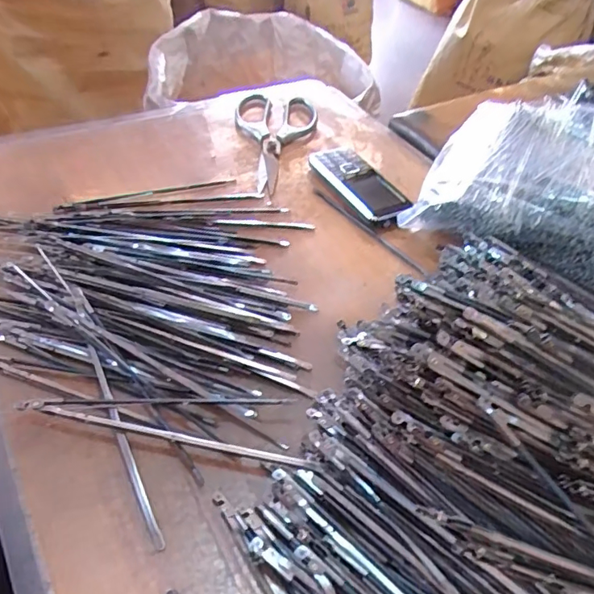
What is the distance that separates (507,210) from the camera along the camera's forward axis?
0.431 metres

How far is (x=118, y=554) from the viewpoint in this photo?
10.78 inches

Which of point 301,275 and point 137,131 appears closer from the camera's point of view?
point 301,275

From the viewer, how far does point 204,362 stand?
0.353 metres

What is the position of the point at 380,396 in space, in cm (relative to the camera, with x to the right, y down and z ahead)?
(4.6, 5.4, 27.8)

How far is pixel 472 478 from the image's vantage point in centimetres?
26.2

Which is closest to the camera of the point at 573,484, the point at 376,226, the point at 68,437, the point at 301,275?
the point at 573,484

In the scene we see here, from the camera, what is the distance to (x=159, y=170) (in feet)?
1.698

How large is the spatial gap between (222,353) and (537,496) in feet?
0.688

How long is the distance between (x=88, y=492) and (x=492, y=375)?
0.235m

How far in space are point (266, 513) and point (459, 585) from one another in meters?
0.107

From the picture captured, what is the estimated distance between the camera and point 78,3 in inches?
31.41

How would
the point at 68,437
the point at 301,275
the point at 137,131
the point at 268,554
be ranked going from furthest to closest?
the point at 137,131 > the point at 301,275 > the point at 68,437 > the point at 268,554

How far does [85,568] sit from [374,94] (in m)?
0.696

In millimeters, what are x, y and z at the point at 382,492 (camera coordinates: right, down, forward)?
(48, 109, 284)

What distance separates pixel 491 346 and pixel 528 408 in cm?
3.5

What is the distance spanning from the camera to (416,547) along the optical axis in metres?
0.270

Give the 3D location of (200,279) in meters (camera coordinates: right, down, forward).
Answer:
(-0.077, -0.014, 0.407)

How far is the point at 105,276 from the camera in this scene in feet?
1.307

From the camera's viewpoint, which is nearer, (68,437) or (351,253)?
(68,437)

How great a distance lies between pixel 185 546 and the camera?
0.278 meters

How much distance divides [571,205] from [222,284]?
0.291 meters
